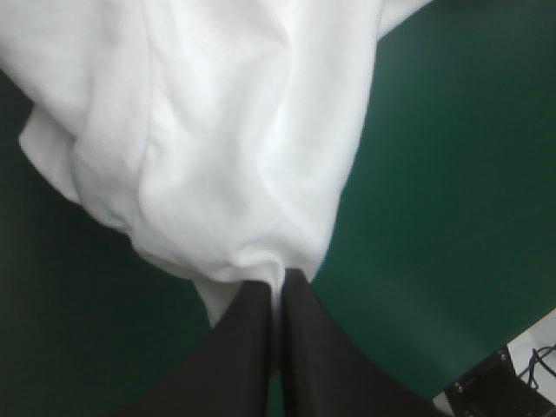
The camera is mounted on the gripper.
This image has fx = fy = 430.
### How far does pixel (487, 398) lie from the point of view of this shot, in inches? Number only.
13.6

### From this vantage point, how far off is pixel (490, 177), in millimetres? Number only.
245

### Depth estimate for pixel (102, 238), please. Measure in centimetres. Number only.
17.8

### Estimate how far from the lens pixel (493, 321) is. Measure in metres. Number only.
0.277

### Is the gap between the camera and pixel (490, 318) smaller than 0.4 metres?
Yes

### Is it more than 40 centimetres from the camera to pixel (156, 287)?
No

